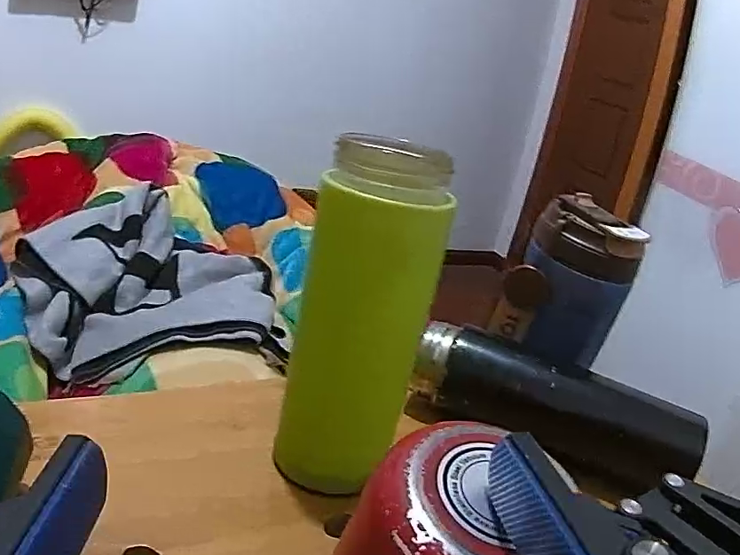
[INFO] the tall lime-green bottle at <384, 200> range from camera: 22 centimeters.
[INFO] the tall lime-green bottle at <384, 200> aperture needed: 6 centimeters.
